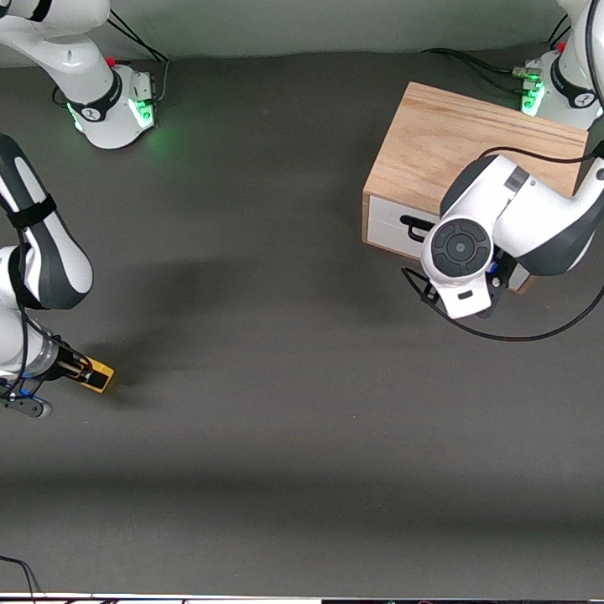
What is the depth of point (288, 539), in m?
0.965
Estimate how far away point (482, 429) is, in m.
1.014
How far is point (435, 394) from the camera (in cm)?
103.9
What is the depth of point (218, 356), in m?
1.086
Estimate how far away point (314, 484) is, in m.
0.995
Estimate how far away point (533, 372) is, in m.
1.047
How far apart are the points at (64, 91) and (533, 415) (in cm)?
112.4
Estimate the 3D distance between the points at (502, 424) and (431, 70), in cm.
83.9
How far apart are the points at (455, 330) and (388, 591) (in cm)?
48.6
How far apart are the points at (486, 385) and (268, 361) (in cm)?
42.3
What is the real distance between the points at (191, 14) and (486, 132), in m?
0.741
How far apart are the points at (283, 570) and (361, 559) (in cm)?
13.8
